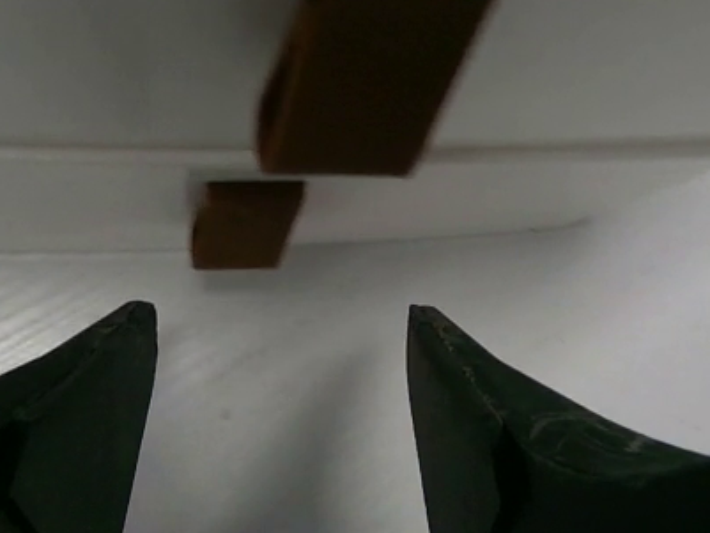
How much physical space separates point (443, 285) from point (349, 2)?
0.497 ft

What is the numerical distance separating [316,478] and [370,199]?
0.08m

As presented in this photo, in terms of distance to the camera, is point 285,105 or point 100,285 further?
point 100,285

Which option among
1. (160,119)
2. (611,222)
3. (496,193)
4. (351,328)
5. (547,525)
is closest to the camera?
(547,525)

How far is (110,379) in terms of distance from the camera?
0.375 feet

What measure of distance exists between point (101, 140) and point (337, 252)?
0.335ft

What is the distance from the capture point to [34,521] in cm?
8.4

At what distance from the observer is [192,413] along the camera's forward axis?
0.18 m

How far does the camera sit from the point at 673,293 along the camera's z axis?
0.805 feet

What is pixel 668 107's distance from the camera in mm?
129

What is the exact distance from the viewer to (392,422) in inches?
7.97

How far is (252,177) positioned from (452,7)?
0.07 metres

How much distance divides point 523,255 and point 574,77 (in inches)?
4.81

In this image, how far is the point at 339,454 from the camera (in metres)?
0.20

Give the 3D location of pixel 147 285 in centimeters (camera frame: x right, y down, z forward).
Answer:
(-5.6, 0.5, 18.5)

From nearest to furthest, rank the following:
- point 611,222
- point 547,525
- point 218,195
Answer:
point 547,525, point 218,195, point 611,222

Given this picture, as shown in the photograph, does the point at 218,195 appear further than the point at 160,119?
Yes

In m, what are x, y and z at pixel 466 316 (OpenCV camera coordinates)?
(0.034, 0.015, 0.216)

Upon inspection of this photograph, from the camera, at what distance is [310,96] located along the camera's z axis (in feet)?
0.26

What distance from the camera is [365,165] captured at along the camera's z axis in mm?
92

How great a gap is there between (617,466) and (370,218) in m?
0.12

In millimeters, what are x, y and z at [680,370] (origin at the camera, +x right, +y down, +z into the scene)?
(108, 35, 240)

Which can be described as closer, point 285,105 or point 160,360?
point 285,105
